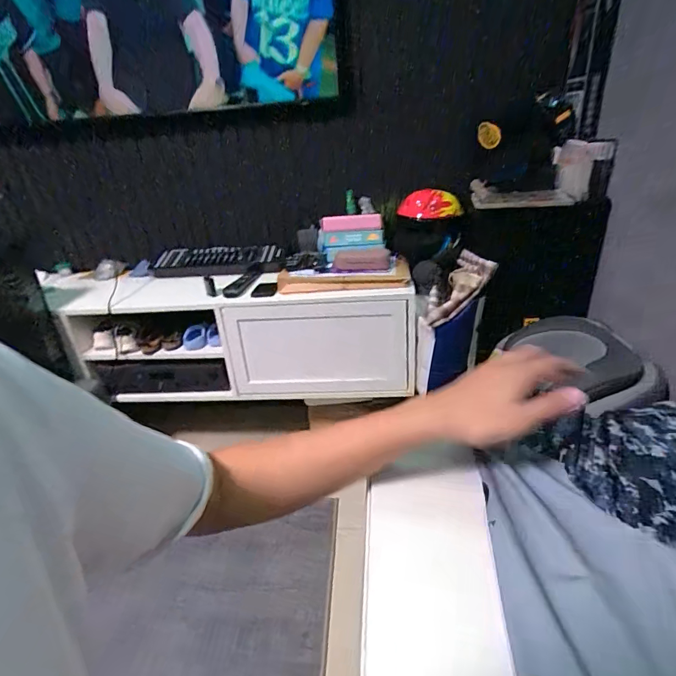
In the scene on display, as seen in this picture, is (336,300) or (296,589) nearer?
(296,589)

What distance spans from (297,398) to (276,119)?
92.9cm

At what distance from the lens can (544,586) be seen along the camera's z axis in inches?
12.76

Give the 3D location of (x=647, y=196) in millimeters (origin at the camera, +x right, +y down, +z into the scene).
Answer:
(772, -353, 1042)

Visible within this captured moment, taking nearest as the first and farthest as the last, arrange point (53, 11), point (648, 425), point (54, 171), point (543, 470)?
point (543, 470) → point (648, 425) → point (53, 11) → point (54, 171)

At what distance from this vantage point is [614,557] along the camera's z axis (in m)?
0.328

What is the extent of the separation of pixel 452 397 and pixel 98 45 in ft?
4.794

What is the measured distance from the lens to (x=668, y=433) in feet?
1.478

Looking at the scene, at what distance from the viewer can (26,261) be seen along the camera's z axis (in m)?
1.554

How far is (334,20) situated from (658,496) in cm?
122.6

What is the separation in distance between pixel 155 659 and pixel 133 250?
1383 millimetres

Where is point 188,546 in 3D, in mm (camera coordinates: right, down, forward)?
(-390, 545, 1092)

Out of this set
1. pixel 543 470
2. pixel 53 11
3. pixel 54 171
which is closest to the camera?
pixel 543 470

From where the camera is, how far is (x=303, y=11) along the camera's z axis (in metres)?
1.090

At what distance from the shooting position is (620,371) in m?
0.877

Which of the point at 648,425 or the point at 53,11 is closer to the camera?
the point at 648,425

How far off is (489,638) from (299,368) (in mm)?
1048

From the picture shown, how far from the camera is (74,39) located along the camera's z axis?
121.8 centimetres

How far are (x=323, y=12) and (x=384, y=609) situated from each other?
1.317 metres

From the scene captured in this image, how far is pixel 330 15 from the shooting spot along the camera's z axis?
41.87 inches

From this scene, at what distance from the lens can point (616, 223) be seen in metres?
1.112

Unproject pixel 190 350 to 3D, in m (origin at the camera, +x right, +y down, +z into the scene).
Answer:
(-0.473, 0.040, 1.340)

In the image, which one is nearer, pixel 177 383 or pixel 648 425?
pixel 648 425
